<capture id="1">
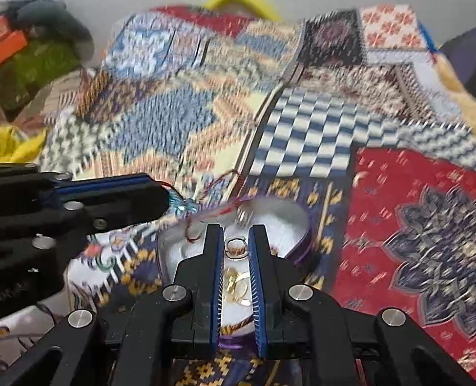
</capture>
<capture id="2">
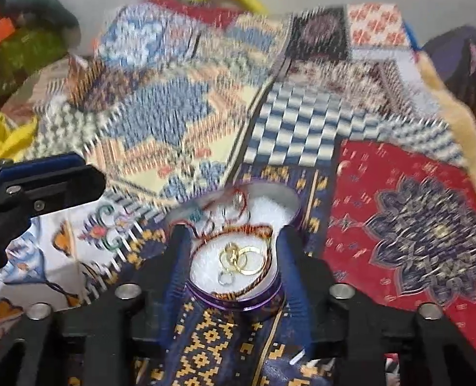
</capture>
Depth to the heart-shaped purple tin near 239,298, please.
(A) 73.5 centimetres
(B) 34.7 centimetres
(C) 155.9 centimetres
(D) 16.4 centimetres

(D)

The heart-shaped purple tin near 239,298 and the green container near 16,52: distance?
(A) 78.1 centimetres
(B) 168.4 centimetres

(B)

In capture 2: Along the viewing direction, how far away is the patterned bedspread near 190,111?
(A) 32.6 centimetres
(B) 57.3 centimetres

(A)

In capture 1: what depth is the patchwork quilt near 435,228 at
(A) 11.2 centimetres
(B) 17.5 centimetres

(B)

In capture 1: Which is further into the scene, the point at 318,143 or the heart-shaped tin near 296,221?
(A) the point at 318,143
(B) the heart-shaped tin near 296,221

(A)

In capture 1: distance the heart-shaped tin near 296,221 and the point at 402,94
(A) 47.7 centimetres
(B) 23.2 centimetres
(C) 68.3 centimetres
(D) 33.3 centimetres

(D)

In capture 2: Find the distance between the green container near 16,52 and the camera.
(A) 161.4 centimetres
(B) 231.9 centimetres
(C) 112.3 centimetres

(C)

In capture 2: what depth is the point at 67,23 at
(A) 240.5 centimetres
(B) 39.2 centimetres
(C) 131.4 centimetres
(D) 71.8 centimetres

(C)

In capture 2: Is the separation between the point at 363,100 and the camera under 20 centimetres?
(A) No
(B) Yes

(A)

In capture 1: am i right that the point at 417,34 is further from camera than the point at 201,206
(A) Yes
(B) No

(A)

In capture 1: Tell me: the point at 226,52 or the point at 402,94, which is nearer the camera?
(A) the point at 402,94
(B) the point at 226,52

(A)

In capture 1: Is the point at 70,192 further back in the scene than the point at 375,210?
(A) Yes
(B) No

(B)

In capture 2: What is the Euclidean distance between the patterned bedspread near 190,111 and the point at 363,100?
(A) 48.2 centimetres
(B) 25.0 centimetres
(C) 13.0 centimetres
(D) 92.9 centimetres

(B)

